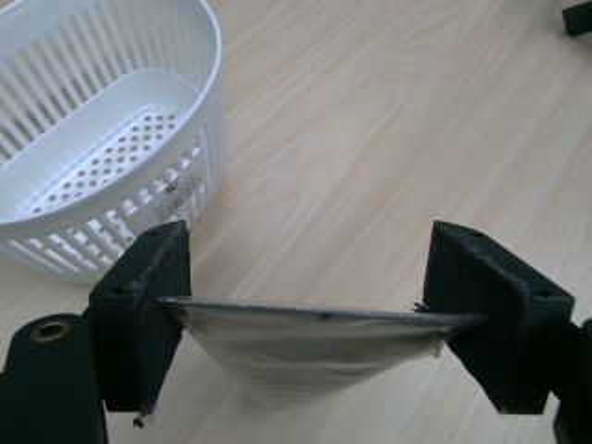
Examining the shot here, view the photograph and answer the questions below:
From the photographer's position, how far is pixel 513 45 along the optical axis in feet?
1.140

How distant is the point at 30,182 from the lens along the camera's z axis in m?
0.241

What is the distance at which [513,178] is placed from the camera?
0.290 metres

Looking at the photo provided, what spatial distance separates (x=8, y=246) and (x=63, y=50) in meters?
0.120

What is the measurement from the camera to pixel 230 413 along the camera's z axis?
0.211m

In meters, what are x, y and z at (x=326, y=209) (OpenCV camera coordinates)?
(0.020, -0.008, 0.266)

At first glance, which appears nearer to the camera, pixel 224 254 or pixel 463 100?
pixel 224 254

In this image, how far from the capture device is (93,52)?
0.759 ft

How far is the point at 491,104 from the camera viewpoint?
0.317 metres

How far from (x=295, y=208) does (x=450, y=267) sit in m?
0.175

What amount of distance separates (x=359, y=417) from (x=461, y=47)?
299mm

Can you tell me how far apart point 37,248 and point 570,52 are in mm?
416

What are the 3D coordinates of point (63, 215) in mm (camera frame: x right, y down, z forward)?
(-89, -2, 148)

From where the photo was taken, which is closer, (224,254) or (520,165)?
(224,254)

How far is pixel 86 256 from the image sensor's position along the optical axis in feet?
0.604

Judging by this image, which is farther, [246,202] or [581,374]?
[246,202]

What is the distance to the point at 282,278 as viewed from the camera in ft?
0.801
